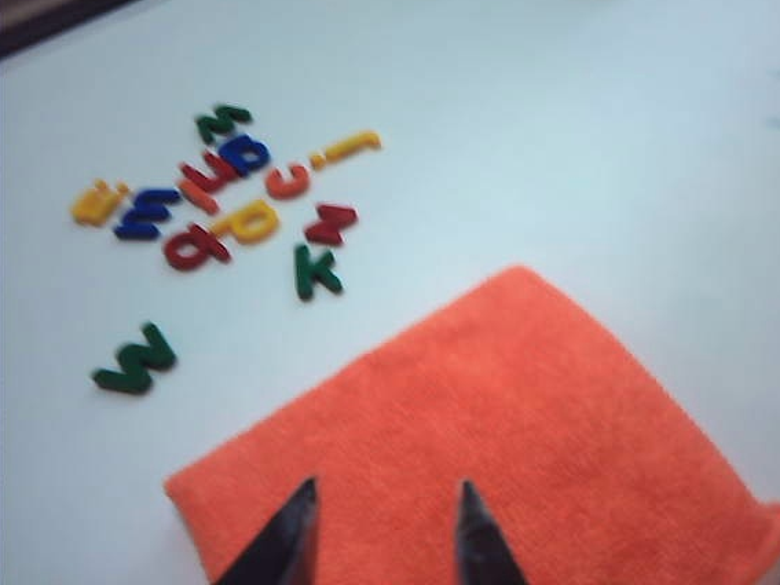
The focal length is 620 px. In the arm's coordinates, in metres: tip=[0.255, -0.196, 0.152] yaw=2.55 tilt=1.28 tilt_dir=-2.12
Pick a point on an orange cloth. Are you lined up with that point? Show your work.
Orange cloth: pixel (498, 456)
Spot straight below the gripper: below the image
Gap right in the image: about 0.009 m
Gap up in the image: about 0.059 m
Image right, in the arm's axes = (cos(yaw), sin(yaw)) = (cos(2.55), sin(2.55)) = (-0.830, 0.558)
Image up, in the arm's axes = (-sin(yaw), cos(yaw)) = (-0.558, -0.830)
Move = gap right * image right + gap up * image up = 0.009 * (-0.830, 0.558) + 0.059 * (-0.558, -0.830) = (-0.040, -0.044) m
Target = tip + move = (0.255, -0.196) + (-0.040, -0.044) = (0.215, -0.240) m
Distance to move = sqrt((-0.040)^2 + (-0.044)^2) = 0.059 m
Lined up (within 0.02 m)? 0.059 >= 0.02, so no
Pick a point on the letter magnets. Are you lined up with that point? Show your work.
Letter magnets: pixel (253, 222)
Spot straight below the gripper: below the image
Gap right in the image: about -0.111 m
Gap up in the image: about 0.198 m
Image right, in the arm's axes = (cos(yaw), sin(yaw)) = (cos(2.55), sin(2.55)) = (-0.830, 0.558)
Image up, in the arm's axes = (-sin(yaw), cos(yaw)) = (-0.558, -0.830)
Move = gap right * image right + gap up * image up = -0.111 * (-0.830, 0.558) + 0.198 * (-0.558, -0.830) = (-0.018, -0.226) m
Target = tip + move = (0.255, -0.196) + (-0.018, -0.226) = (0.237, -0.422) m
Distance to move = sqrt((-0.018)^2 + (-0.226)^2) = 0.227 m
Lined up (within 0.02 m)? 0.227 >= 0.02, so no
